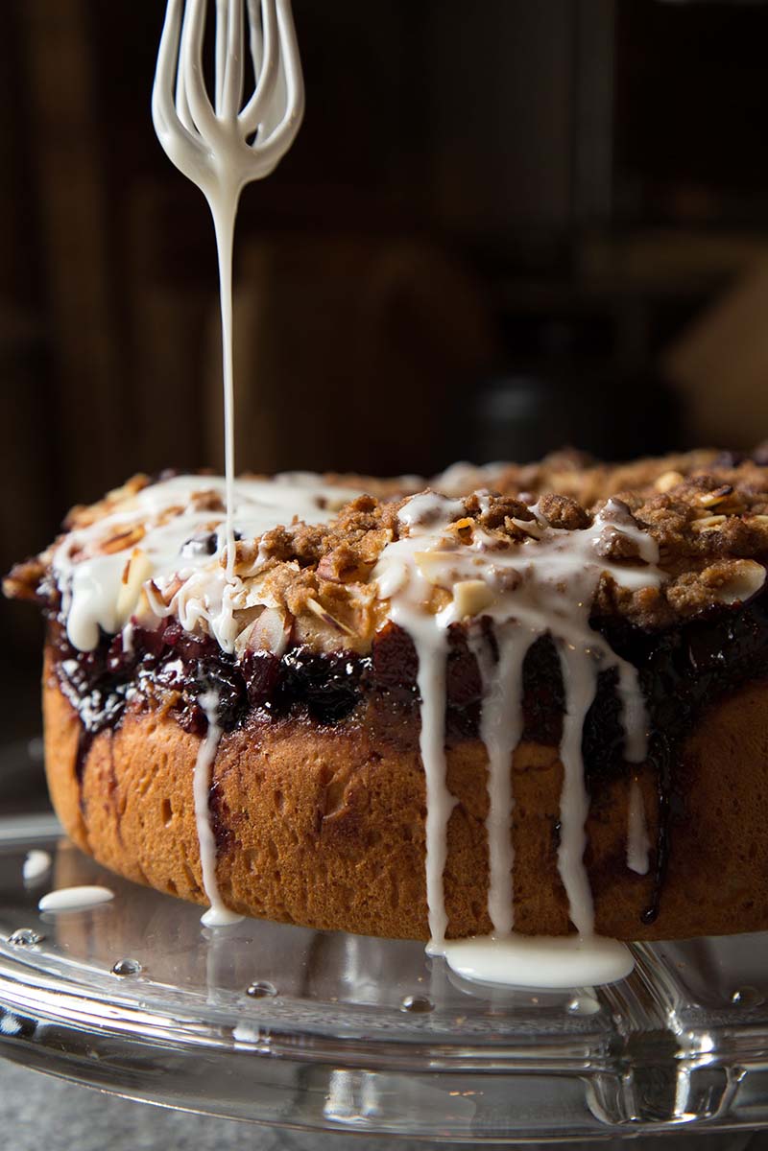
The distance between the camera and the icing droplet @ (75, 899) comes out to 37cm.
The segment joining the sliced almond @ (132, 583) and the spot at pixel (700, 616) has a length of 10cm.
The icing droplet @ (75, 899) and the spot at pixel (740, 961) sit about 12cm from each other.
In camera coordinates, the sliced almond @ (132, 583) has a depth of 36cm.
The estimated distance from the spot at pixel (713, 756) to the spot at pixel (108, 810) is 11cm.
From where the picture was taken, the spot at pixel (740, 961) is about 33cm away.
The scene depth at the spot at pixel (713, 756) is 34cm.
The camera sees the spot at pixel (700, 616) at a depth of 33cm.
